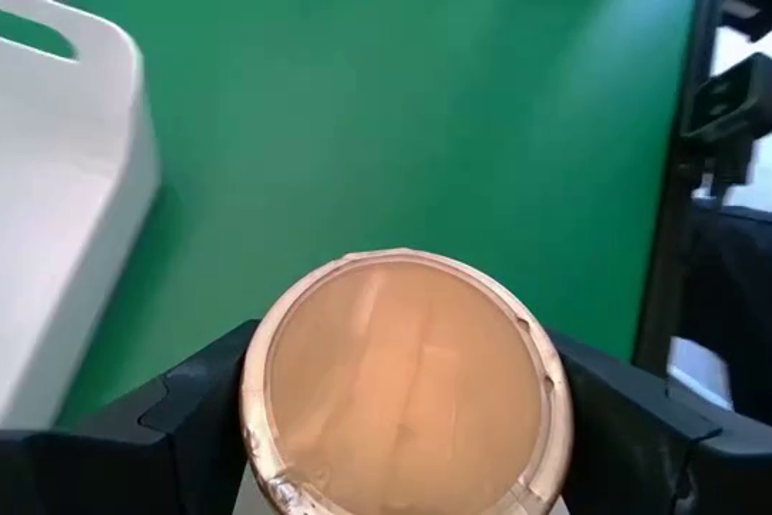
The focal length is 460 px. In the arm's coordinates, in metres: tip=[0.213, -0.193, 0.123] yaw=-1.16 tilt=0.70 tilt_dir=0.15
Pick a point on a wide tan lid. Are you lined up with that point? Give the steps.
Wide tan lid: pixel (408, 405)
Spot straight below the gripper: (380, 343)
Error right in the image ~ -0.001 m
Error up in the image ~ -0.014 m
Image right, in the arm's axes = (cos(yaw), sin(yaw)) = (cos(-1.16), sin(-1.16)) = (0.399, -0.917)
Image up, in the arm's axes = (-sin(yaw), cos(yaw)) = (0.917, 0.399)
Move = error right * image right + error up * image up = -0.001 * (0.399, -0.917) + (-0.014) * (0.917, 0.399) = (-0.013, -0.005) m
Goal = tip + move = (0.213, -0.193) + (-0.013, -0.005) = (0.200, -0.198) m
Distance to move = sqrt((-0.013)**2 + (-0.005)**2) = 0.014 m
Lined up (within 0.02 m)? 0.014 < 0.02, so yes
